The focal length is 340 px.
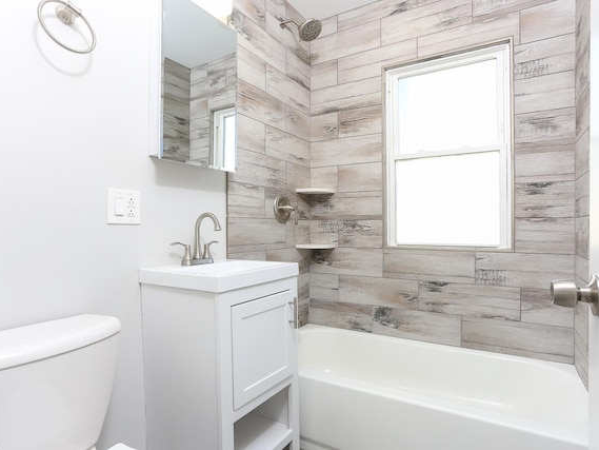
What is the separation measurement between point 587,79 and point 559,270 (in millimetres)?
924

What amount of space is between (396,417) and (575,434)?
2.01 ft

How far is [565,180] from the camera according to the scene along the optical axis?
1.76 m

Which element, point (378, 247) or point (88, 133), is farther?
point (378, 247)

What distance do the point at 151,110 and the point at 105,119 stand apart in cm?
20

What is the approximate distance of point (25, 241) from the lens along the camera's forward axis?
3.37ft

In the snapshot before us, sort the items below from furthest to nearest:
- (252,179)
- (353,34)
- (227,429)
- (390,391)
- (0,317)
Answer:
(353,34)
(252,179)
(390,391)
(227,429)
(0,317)

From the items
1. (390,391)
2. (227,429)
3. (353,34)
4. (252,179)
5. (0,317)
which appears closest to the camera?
(0,317)

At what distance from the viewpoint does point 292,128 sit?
2349 mm

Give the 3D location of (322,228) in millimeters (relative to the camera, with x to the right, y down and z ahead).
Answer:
(170, 23, 2503)

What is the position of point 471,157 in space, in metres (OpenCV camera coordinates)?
(1.04, -0.41, 2.07)

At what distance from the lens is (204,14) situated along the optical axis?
5.23 ft

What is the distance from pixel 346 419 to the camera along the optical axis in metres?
1.56

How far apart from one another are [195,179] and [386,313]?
147cm

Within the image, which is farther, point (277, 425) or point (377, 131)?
point (377, 131)

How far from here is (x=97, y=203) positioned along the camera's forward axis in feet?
3.98

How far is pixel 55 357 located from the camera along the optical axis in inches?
33.5

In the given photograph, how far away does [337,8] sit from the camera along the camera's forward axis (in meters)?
2.37

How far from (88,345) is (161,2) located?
133 cm

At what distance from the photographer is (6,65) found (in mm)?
987

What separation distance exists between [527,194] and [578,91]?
0.53 metres

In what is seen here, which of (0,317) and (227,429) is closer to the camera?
(0,317)

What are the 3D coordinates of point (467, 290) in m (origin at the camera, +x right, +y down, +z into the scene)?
(0.99, 0.38, 2.01)
